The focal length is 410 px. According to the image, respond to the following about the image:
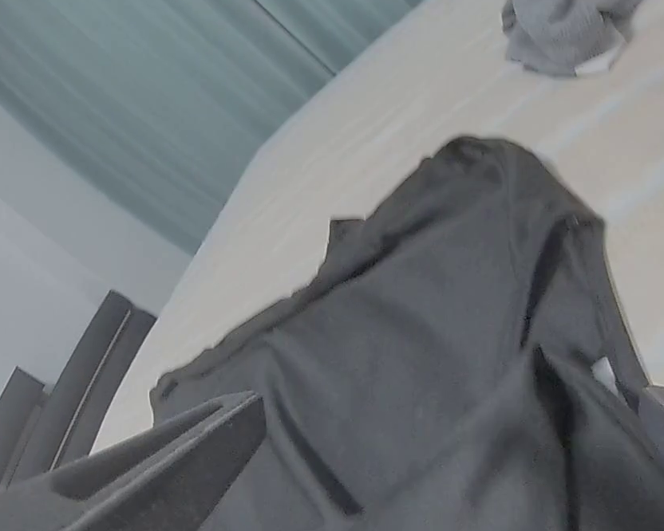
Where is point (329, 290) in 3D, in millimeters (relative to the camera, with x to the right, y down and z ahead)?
(-3, 21, 344)

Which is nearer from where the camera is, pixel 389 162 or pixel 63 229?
pixel 389 162

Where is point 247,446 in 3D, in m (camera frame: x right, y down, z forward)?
(-0.021, 0.043, 0.099)

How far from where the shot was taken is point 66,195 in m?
2.327

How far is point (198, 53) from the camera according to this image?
163.4 centimetres

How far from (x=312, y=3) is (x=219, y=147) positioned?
2.867 feet

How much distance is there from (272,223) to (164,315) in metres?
0.518

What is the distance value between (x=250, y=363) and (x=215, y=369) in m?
0.092

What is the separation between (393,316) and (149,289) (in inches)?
99.28

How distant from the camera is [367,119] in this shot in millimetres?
601

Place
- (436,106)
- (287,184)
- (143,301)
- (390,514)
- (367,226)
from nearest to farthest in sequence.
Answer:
1. (390,514)
2. (367,226)
3. (436,106)
4. (287,184)
5. (143,301)

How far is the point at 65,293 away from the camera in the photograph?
234.3cm

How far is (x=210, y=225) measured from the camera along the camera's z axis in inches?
96.56

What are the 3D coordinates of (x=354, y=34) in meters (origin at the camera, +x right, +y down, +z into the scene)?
(0.054, -0.861, 1.416)

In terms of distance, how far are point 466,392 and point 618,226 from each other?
0.106 m

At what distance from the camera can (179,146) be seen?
80.76 inches

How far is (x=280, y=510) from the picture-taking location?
25.0 centimetres

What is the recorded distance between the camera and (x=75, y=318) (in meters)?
2.346

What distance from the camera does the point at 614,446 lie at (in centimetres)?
11.7

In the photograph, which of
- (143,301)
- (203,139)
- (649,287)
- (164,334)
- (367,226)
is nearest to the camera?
(649,287)

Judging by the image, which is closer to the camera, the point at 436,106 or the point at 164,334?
the point at 436,106

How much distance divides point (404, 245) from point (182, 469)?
237 millimetres

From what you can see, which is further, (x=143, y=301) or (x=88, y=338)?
(x=143, y=301)
